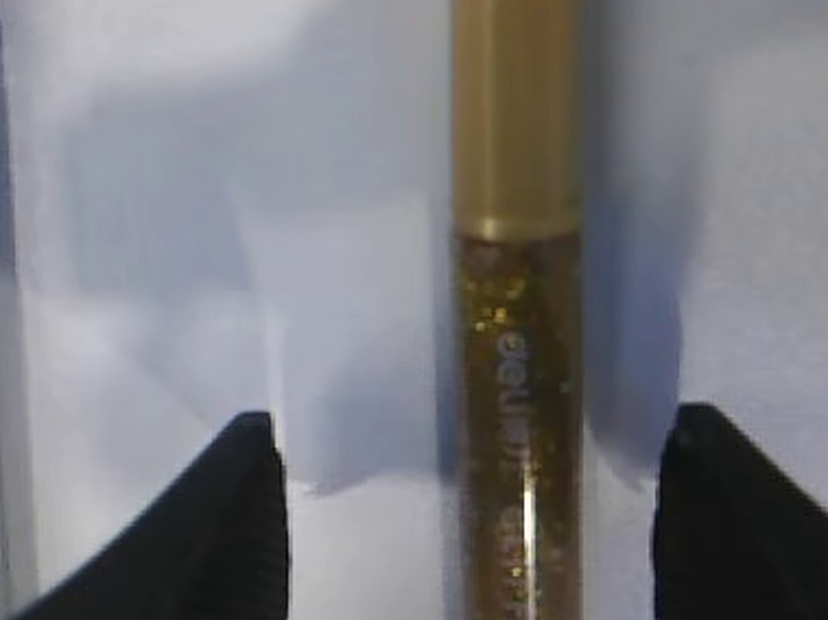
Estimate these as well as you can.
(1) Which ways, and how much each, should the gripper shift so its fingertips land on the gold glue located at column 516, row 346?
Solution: 5 millimeters to the right, then 15 millimeters up, then 4 millimeters back
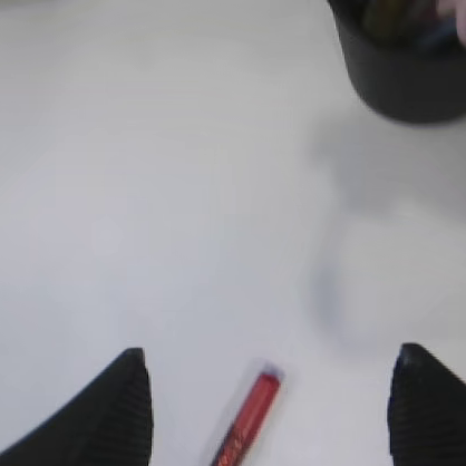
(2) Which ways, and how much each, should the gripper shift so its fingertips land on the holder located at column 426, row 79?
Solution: 53 millimeters to the right, then 49 millimeters up, then 81 millimeters forward
